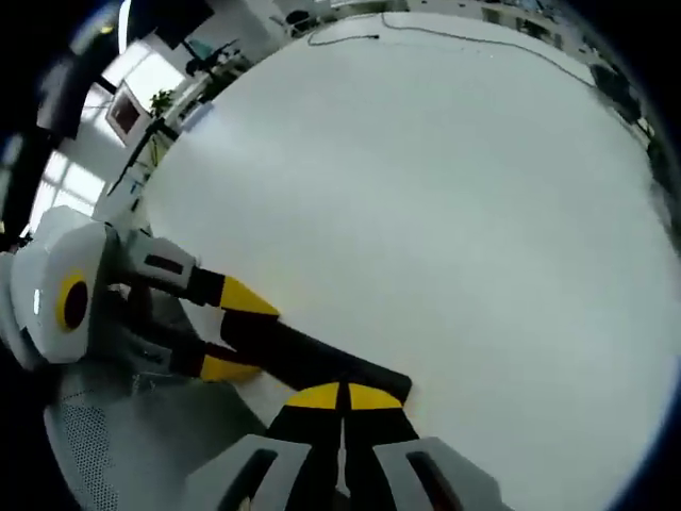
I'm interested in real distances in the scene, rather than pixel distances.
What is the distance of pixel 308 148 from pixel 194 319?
218 mm

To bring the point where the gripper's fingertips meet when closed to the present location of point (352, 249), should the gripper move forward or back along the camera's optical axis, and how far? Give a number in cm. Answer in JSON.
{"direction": "forward", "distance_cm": 3.7}

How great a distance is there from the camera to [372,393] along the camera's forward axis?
0.085 m

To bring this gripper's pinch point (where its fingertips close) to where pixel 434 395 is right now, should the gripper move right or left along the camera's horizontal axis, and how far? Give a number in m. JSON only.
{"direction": "right", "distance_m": 0.048}

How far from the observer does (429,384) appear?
0.122 m

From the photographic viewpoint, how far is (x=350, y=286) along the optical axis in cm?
15.8

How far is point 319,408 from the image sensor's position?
0.076m

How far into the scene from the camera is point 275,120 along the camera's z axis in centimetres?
26.4

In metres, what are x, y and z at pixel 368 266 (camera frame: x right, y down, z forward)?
(0.020, -0.006, 0.157)

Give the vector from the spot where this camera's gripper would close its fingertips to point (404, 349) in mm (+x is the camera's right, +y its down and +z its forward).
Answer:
(29, -8, 6)

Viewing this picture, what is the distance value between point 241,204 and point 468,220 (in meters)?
0.225

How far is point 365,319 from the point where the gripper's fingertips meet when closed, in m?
0.033

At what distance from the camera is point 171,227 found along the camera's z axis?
28.6cm

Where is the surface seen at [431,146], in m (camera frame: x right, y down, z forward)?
(0.081, -0.116, 0.166)

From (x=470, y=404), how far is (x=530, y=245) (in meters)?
0.117

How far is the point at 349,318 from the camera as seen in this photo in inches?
5.96

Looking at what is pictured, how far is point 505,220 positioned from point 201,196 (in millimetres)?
364

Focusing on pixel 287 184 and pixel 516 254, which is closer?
pixel 516 254

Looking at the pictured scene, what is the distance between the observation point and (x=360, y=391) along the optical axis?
87 millimetres

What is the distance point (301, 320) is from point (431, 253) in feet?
0.342

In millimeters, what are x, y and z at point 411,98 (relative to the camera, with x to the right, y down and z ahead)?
(82, -205, 192)

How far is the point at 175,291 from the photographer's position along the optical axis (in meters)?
0.109

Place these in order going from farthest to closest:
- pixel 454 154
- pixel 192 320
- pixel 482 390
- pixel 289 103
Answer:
pixel 289 103, pixel 192 320, pixel 454 154, pixel 482 390

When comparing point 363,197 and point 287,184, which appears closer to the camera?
point 363,197

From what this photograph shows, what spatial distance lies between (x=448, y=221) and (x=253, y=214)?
0.182m

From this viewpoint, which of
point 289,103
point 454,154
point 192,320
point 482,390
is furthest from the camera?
point 289,103

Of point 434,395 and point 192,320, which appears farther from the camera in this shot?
point 192,320
